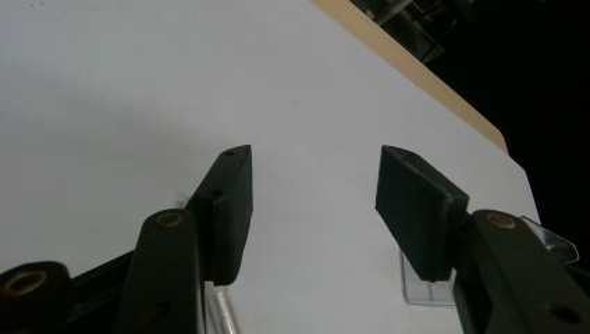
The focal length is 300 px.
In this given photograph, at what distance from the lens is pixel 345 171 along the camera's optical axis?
0.268 meters

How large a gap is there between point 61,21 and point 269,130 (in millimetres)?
137

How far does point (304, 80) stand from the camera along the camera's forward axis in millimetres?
274

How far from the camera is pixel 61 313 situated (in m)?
0.054

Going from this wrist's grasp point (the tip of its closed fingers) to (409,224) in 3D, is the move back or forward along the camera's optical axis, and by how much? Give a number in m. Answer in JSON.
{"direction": "back", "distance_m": 0.022}

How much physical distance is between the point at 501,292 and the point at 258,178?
0.552ft

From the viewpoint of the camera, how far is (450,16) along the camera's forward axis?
1.984m

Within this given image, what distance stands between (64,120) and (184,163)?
0.062m

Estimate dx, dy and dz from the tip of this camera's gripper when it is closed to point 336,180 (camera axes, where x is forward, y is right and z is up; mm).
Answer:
(144, 25, -4)

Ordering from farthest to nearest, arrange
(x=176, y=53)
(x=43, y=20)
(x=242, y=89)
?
(x=242, y=89) > (x=176, y=53) > (x=43, y=20)

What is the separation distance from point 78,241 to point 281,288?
0.382 ft

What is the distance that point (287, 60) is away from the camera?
268mm

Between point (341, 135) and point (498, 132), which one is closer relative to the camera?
point (341, 135)

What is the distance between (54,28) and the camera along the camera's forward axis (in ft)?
0.533

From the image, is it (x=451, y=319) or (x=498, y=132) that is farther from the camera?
(x=498, y=132)

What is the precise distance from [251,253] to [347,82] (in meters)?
0.206

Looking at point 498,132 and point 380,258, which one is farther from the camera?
point 498,132

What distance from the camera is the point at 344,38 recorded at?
33.9cm

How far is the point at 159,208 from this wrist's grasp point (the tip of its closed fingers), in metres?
0.100

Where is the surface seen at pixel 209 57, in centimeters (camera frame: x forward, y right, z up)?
(21.8, -6.2, 7.9)

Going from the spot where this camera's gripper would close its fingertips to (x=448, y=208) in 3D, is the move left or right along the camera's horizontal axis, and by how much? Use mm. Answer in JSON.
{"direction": "right", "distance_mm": 29}

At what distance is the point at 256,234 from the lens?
19.6 cm

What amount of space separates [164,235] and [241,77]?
0.185 meters

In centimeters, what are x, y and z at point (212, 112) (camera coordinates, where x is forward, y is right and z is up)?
(20.5, -5.6, 3.8)

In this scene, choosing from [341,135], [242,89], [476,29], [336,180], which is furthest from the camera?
[476,29]

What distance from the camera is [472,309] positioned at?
6.8 cm

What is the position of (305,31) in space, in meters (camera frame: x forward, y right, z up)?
(0.298, 0.010, 0.135)
